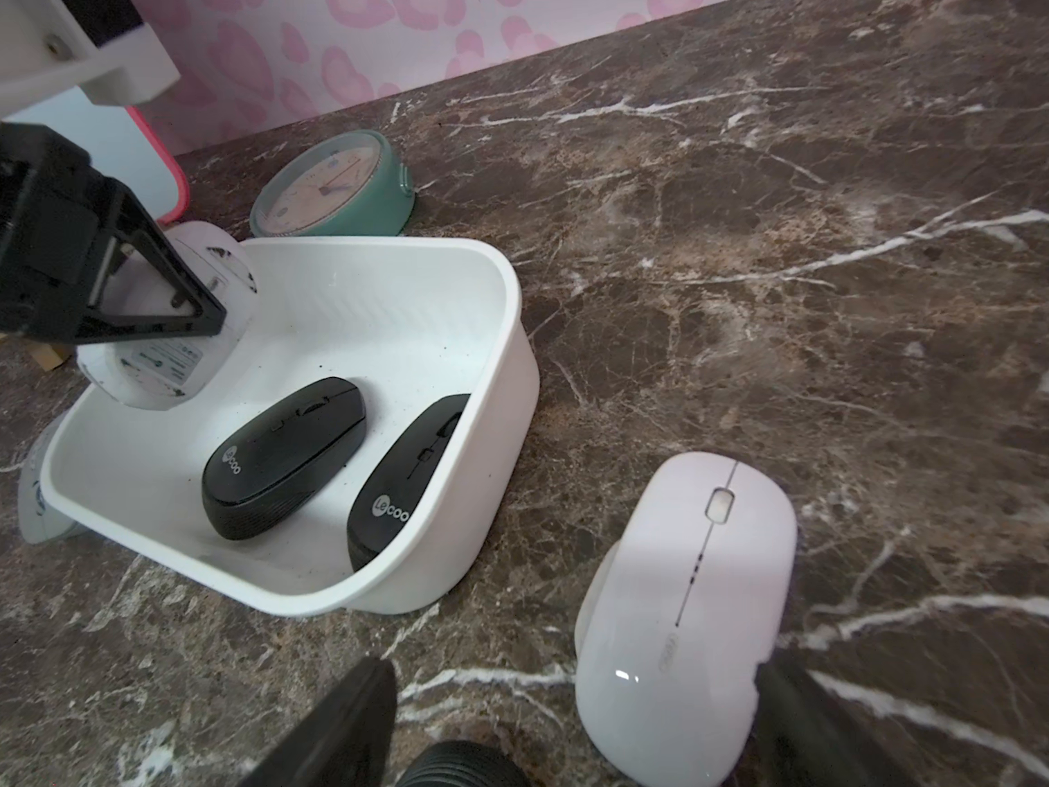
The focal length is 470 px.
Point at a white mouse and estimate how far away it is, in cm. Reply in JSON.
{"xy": [676, 628], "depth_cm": 14.9}
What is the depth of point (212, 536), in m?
0.265
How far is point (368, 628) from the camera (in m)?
0.215
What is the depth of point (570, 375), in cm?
25.2
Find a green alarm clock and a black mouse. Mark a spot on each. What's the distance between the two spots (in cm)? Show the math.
Green alarm clock: pixel (344, 192), depth ~ 35.4 cm
Black mouse: pixel (289, 452), depth ~ 24.2 cm
Difference across the image ~ 17.8 cm
Depth difference = 35.4 - 24.2 = 11.2 cm
Total distance = sqrt(difference across the image**2 + depth difference**2) = sqrt(17.8**2 + 11.2**2) = 21.0 cm
